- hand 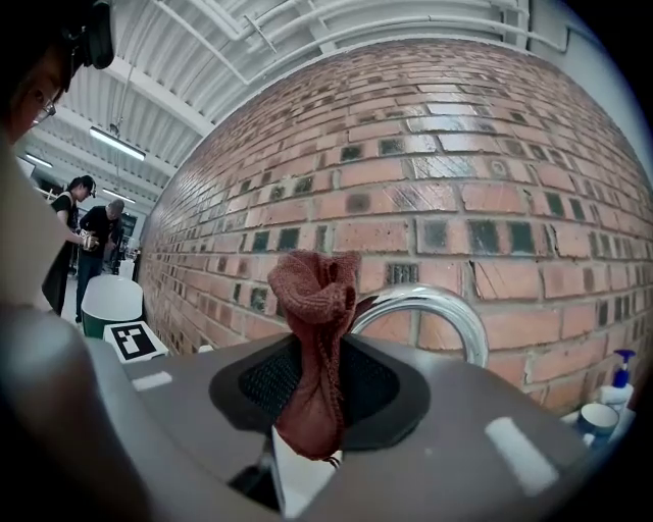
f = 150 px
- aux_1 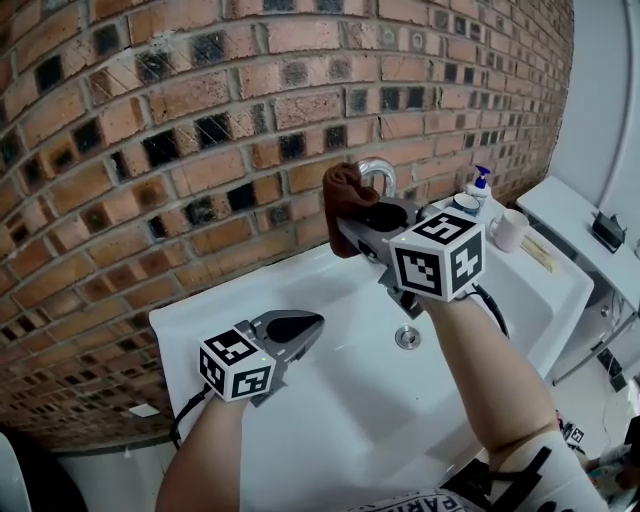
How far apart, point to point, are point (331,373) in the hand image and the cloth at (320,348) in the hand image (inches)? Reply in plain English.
The 3D distance between point (331,373) in the hand image and the cloth at (320,348) in the hand image comes to 0.8 in.
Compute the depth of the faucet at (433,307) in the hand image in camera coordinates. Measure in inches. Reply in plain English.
Along the camera's viewing axis, the faucet at (433,307) in the hand image is 4.0 in out.
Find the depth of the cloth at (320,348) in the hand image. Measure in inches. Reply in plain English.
The depth of the cloth at (320,348) in the hand image is 3.7 in.
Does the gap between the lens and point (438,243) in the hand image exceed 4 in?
yep
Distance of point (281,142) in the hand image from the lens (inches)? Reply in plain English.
The depth of point (281,142) in the hand image is 15.6 in.
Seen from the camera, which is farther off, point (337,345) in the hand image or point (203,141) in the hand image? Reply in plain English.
Of point (337,345) in the hand image and point (203,141) in the hand image, the more remote from the camera is point (203,141) in the hand image.
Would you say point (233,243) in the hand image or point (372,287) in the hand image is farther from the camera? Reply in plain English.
Out of point (233,243) in the hand image and point (372,287) in the hand image, the one further from the camera is point (233,243) in the hand image.
